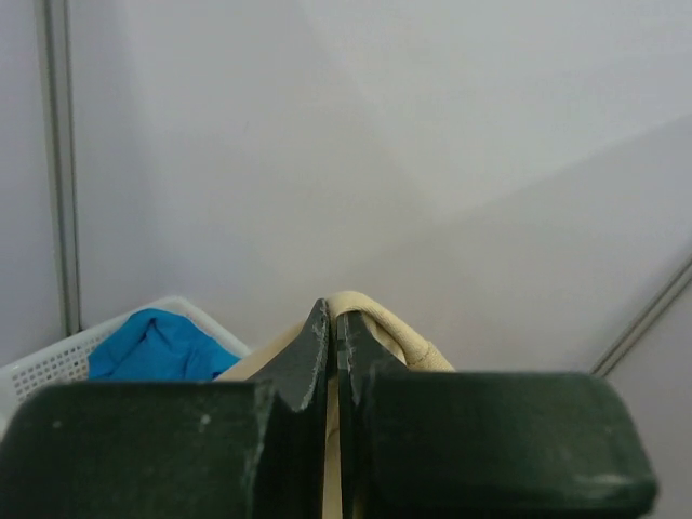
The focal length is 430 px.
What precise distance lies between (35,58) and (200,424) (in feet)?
2.353

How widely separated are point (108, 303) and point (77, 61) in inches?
17.47

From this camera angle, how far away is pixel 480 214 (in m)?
0.796

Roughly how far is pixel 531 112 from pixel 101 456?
0.787 meters

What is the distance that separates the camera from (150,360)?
0.705 meters

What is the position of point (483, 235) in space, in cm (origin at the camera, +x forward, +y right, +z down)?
(82.1, 26.5, -5.2)

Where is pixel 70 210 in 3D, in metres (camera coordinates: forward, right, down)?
(0.707, -0.465, -0.087)

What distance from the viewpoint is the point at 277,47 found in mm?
613

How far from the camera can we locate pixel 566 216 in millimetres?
815

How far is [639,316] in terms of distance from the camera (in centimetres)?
96.7

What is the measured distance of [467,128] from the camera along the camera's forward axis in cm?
70.2

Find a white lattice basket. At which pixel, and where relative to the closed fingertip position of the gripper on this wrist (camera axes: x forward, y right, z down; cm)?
(43,366), offset (51.8, -47.9, 14.7)

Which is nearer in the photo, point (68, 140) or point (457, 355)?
point (68, 140)

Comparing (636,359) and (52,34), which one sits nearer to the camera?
(52,34)

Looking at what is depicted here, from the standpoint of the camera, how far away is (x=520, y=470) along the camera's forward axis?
0.030 m

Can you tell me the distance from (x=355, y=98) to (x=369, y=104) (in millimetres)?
24

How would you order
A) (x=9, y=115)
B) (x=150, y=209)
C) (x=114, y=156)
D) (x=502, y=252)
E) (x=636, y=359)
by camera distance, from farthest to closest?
1. (x=636, y=359)
2. (x=502, y=252)
3. (x=150, y=209)
4. (x=114, y=156)
5. (x=9, y=115)

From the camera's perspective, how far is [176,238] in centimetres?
76.6
